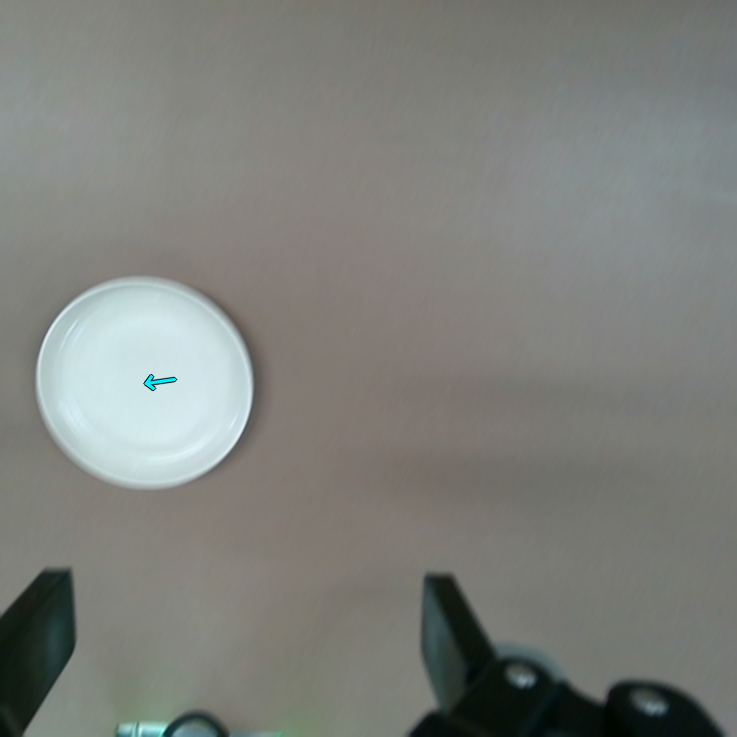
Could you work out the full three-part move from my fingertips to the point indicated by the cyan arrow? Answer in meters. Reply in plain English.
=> Estimate: 0.125 m to the left, 0.001 m up and 0.409 m forward.
